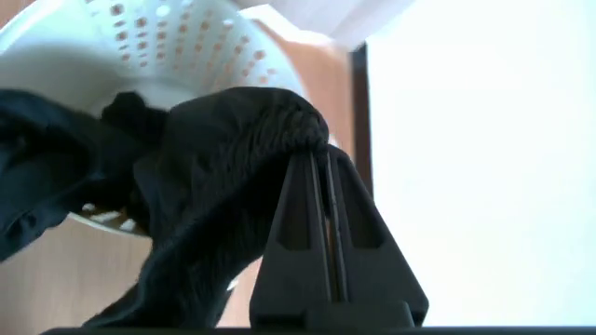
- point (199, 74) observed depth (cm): 63.7
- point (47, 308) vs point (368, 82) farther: point (368, 82)
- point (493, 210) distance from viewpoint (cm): 54.3
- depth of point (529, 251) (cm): 48.7
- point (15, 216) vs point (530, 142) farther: point (530, 142)
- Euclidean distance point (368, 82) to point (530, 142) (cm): 47.1
